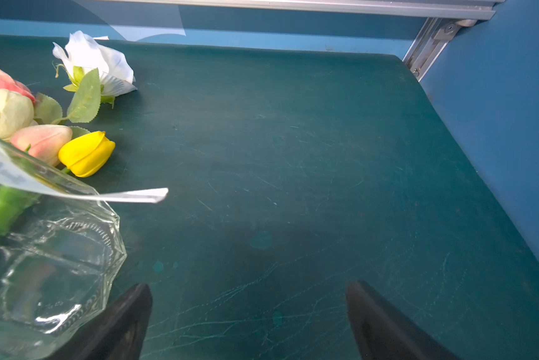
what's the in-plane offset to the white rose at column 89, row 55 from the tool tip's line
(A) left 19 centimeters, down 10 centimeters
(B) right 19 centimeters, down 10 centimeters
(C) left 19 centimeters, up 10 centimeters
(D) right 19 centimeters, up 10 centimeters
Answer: C
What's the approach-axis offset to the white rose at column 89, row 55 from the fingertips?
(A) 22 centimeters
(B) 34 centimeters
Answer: A
